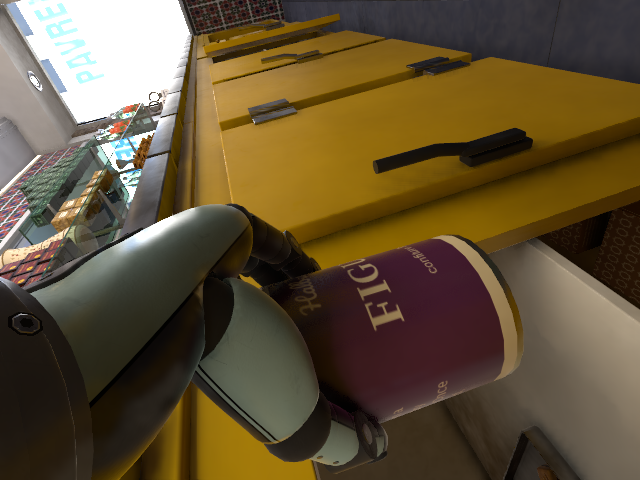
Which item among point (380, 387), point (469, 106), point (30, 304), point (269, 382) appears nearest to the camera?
point (30, 304)

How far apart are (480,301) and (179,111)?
0.970 m

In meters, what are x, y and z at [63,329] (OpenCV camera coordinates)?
(-0.042, 0.015, 0.056)

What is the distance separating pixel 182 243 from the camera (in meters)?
0.090

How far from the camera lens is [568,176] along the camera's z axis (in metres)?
0.435

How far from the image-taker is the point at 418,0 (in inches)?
50.86

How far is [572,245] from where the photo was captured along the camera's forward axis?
638mm

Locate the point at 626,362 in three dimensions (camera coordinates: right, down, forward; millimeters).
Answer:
(285, 114, 322)

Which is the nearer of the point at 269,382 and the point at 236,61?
the point at 269,382

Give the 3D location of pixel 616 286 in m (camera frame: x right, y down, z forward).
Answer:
(0.495, 0.078, 0.578)

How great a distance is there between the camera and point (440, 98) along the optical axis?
2.153 ft

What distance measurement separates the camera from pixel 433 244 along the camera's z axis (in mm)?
170

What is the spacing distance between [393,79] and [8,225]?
2.596 meters

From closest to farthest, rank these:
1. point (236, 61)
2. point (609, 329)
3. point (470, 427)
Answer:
1. point (609, 329)
2. point (470, 427)
3. point (236, 61)

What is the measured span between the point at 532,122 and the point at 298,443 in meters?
0.564

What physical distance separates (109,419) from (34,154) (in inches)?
174.77

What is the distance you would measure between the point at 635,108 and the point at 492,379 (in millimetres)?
543

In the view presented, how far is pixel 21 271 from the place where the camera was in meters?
1.299

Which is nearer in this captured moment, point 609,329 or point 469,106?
point 609,329

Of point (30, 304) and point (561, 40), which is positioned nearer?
point (30, 304)

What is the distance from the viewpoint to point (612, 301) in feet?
1.048

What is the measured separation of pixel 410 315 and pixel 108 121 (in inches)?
179.31

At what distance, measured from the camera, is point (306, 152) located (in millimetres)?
569
